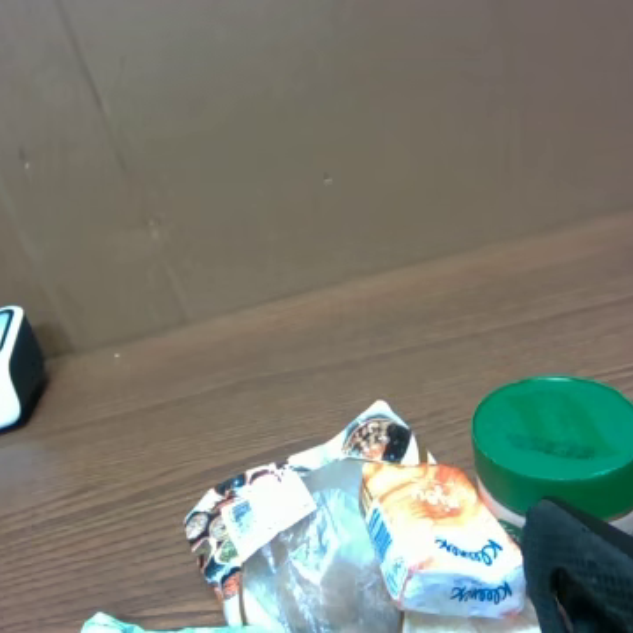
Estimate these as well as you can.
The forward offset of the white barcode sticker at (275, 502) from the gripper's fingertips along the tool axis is 16.9 centimeters.
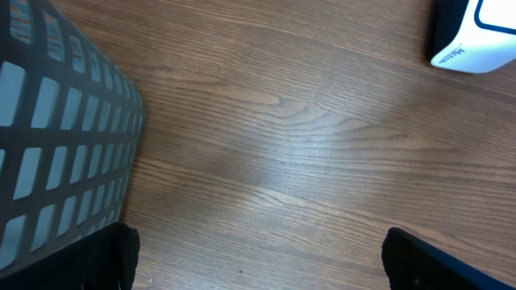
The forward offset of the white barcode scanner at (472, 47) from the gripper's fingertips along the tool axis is 25.9 centimeters.
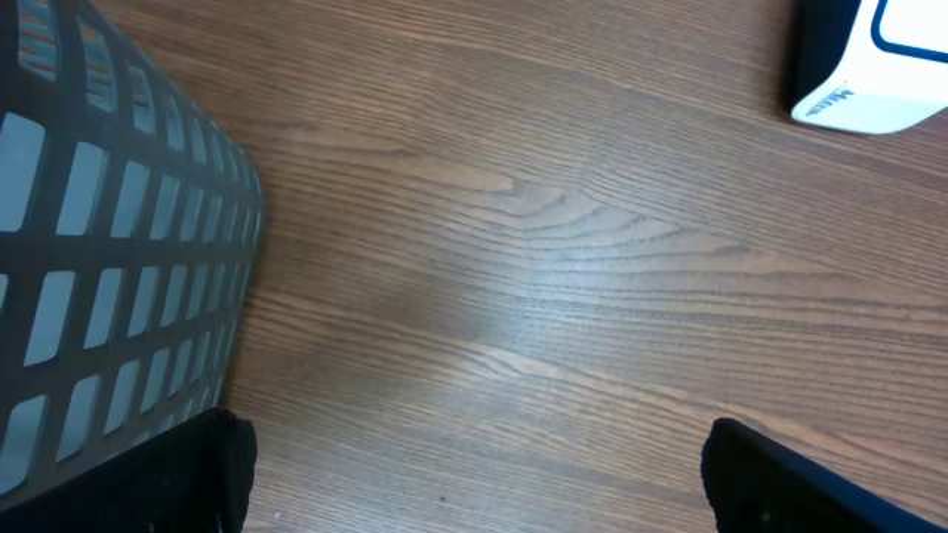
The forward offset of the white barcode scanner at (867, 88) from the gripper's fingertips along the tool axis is 25.9 centimeters.
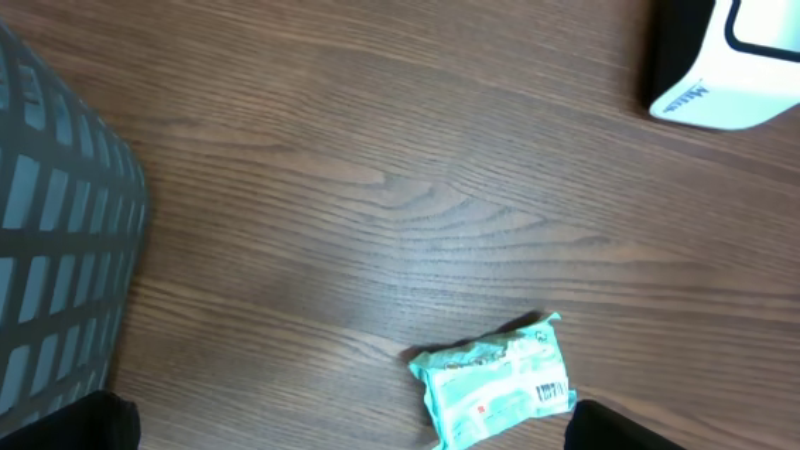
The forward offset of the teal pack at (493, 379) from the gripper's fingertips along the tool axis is 19.0 centimeters.
